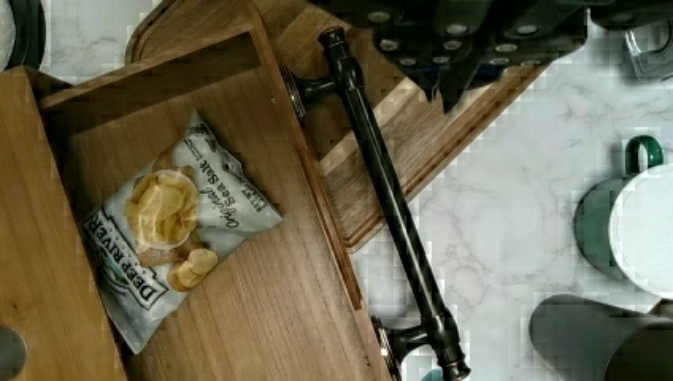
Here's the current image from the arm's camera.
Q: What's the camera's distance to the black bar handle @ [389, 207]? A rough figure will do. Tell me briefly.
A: Looks like 41 cm.
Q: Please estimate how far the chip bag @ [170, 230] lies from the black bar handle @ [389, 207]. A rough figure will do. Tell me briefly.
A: Looks like 19 cm.
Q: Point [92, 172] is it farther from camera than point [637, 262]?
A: yep
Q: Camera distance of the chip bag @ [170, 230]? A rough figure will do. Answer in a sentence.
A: Its depth is about 42 cm.
